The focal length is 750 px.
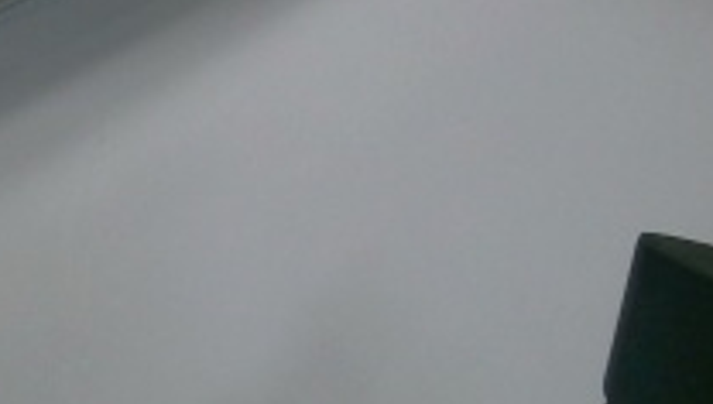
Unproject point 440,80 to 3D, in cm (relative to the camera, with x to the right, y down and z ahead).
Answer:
(2.4, -3.6, 23.8)

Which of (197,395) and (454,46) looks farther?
(454,46)

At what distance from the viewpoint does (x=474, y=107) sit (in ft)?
0.765

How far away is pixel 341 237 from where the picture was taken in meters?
0.192

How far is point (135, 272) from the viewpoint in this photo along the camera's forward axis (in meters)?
0.173

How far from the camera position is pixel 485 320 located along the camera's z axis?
185mm

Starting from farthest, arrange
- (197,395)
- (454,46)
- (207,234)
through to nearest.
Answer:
(454,46), (207,234), (197,395)

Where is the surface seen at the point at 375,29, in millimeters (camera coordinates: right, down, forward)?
(4, -54, 248)

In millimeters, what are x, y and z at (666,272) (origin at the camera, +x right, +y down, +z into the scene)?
(36, 9, 95)

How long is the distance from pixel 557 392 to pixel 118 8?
16.9 centimetres

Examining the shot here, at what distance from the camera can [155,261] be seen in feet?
0.578

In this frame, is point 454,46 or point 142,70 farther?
point 454,46

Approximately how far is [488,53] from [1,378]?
6.92 inches

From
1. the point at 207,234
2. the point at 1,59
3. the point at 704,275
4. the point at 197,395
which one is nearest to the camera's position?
the point at 704,275

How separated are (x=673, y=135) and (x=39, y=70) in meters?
0.187

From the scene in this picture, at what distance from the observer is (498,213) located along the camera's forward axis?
20.8 centimetres

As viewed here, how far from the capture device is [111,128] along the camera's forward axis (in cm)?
20.1

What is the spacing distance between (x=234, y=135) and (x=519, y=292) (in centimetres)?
8.6

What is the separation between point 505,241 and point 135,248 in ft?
0.312

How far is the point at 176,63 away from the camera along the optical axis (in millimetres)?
222

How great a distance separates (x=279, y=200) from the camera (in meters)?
0.196

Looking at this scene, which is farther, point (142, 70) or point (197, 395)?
point (142, 70)

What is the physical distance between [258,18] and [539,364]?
0.136 m
